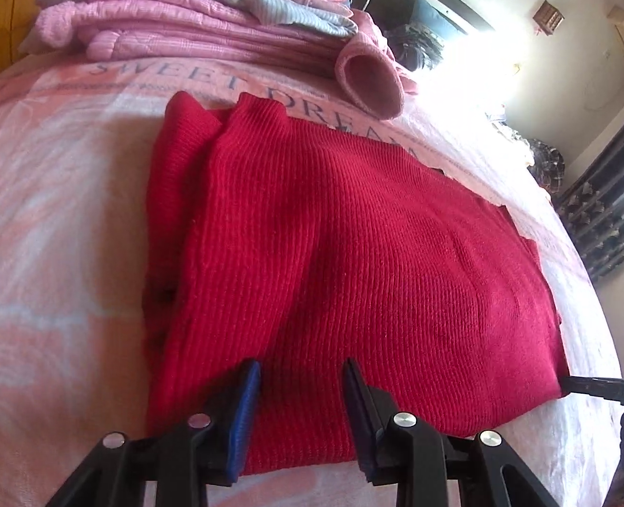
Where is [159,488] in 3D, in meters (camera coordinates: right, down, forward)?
(-0.033, 0.050, 0.042)

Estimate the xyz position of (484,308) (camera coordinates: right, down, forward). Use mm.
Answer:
(128, 36, 185)

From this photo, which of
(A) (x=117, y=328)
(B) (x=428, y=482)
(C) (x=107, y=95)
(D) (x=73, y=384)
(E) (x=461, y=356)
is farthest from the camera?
(C) (x=107, y=95)

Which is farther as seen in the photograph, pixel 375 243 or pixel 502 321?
pixel 502 321

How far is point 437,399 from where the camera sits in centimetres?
13.1

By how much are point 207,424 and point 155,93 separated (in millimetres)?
271

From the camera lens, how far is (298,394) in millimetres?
106

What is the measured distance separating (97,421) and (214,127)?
0.178 metres

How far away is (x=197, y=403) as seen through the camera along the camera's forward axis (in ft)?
0.286

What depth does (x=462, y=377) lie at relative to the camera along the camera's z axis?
145mm

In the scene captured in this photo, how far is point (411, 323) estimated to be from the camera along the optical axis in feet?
0.480

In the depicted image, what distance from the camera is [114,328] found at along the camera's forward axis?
0.100 m

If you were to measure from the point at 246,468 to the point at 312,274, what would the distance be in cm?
9.0

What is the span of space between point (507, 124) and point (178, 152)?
7.912ft

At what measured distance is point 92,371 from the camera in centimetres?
8.6

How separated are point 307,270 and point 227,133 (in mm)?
109

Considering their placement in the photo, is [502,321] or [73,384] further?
[502,321]

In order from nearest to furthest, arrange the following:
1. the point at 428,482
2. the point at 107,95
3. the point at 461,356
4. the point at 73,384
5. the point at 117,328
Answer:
the point at 428,482
the point at 73,384
the point at 117,328
the point at 461,356
the point at 107,95

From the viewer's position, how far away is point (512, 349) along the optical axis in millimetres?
186

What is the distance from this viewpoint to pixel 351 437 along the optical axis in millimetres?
101

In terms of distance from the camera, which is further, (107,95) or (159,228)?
(107,95)

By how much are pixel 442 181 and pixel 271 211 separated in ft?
0.767

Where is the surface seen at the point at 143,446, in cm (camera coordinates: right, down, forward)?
(-4.8, 5.3, 5.8)
